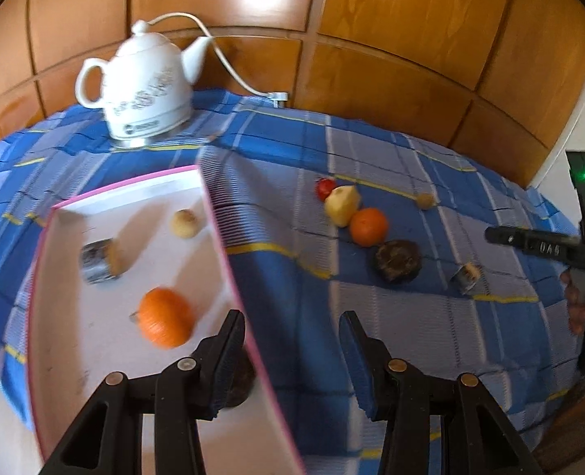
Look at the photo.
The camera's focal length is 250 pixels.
### Give me the range from the camera to point <224, 459>.
11.1 cm.

### Which of point <291, 127> or point <355, 181> is the shorter distance from the camera?
Point <355, 181>.

### Please compare point <216, 298> and point <497, 191> and say which is nearer to the camera.
Point <216, 298>.

### What is the Euclidean distance between point <355, 181> and point <216, 298>?
23.4 cm.

